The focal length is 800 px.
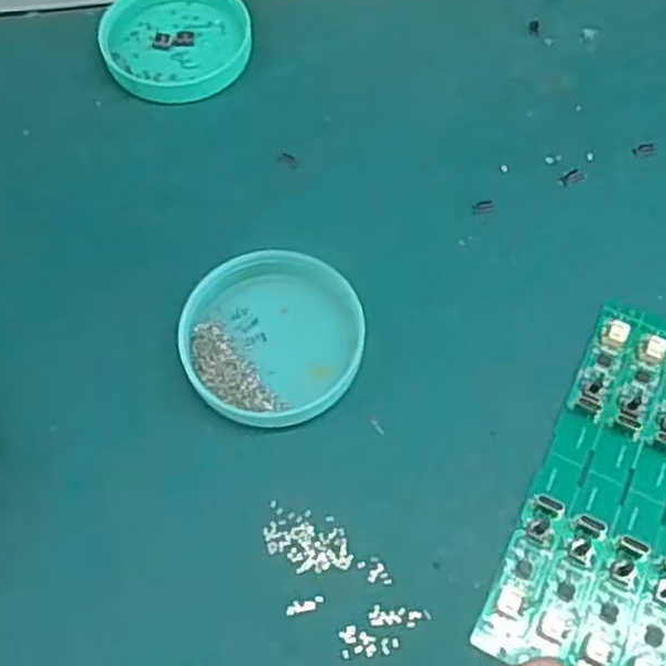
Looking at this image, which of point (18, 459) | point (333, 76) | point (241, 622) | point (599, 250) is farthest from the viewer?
point (333, 76)

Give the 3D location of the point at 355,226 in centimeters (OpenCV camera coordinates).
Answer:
(0.9, -4.3, 31.8)

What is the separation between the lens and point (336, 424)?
28.1 centimetres

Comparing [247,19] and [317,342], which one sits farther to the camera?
[247,19]

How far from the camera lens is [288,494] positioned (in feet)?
0.89

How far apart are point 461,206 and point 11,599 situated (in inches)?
8.46

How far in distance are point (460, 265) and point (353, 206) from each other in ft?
0.17

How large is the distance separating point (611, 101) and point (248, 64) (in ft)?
0.54

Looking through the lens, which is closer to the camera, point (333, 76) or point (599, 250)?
point (599, 250)

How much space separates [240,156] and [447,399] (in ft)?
0.45

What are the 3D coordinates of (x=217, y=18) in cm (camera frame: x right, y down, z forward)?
(-5.5, -15.0, 37.2)

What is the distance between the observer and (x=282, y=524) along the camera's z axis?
0.871 feet

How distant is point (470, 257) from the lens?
0.31m

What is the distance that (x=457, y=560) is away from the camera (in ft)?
0.85

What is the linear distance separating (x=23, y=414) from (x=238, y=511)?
0.09 m

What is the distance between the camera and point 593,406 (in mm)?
282

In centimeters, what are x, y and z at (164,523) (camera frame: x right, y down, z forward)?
(-5.5, 6.3, 26.8)

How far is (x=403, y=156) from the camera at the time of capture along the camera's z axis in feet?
1.10

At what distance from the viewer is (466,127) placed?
34.2 cm

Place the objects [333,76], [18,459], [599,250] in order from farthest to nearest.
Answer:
[333,76] → [599,250] → [18,459]

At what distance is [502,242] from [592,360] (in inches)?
2.30

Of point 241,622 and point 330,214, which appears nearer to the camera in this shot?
point 241,622

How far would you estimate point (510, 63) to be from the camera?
1.184ft
